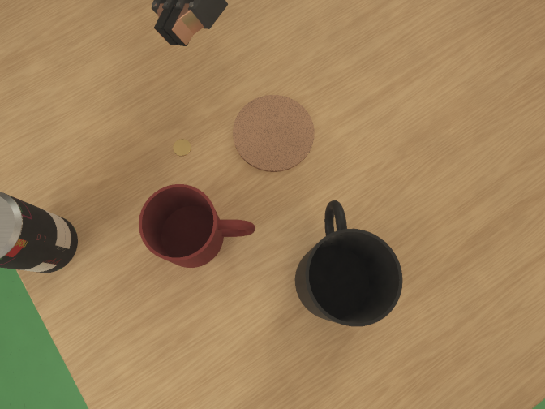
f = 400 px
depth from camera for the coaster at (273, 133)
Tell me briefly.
Maybe 49.3 cm.
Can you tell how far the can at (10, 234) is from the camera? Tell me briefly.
The depth is 33.7 cm.
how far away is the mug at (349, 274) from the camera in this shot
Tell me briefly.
The camera is 45.7 cm from the mug at (349, 274).
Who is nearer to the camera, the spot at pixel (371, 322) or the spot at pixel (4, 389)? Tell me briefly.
Pretty sure it's the spot at pixel (371, 322).
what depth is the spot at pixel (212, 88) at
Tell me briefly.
The depth is 50.8 cm.
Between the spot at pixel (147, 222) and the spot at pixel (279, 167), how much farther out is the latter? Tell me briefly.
About 8.4 cm further away.
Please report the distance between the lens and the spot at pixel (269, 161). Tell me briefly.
48.4 cm from the camera.
